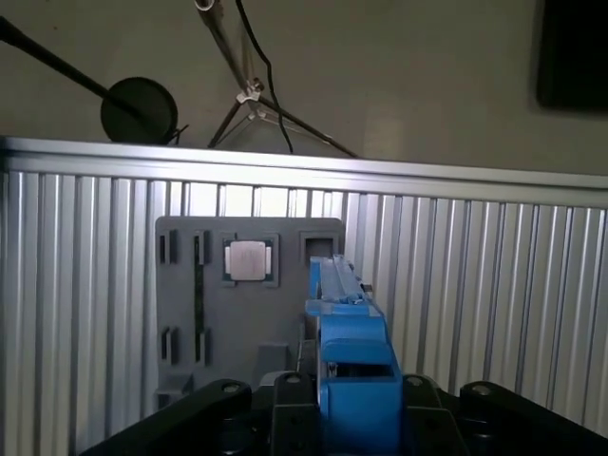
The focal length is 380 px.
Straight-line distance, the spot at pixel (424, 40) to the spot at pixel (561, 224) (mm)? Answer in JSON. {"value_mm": 1011}
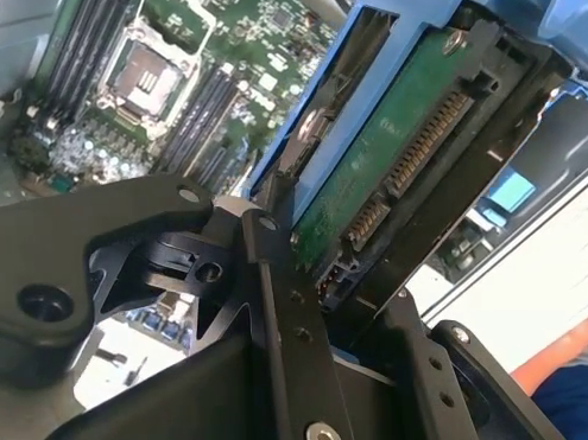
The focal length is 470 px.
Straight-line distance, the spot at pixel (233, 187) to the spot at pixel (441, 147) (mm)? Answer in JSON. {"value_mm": 425}
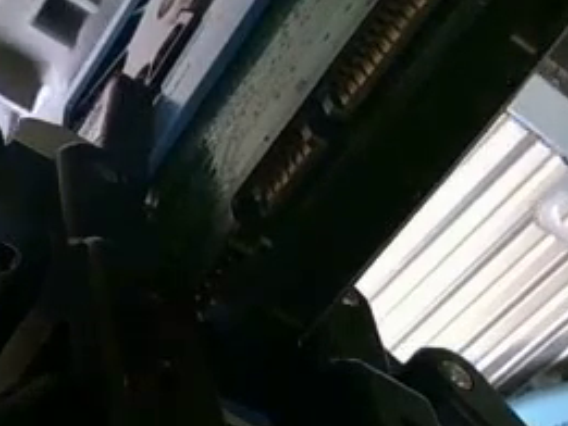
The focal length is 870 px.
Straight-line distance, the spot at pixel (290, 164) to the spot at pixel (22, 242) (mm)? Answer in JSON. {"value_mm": 35}
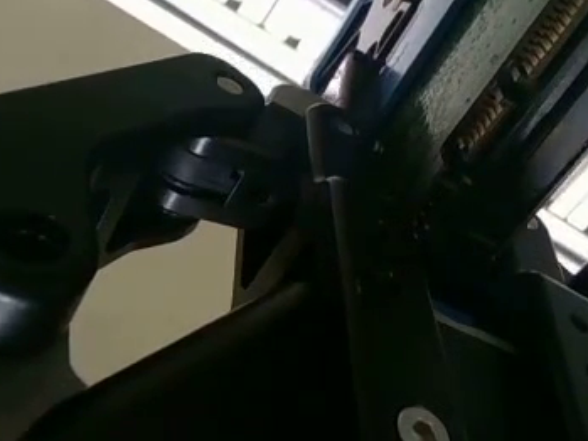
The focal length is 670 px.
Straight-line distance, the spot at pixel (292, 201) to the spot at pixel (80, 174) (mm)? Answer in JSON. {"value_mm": 41}
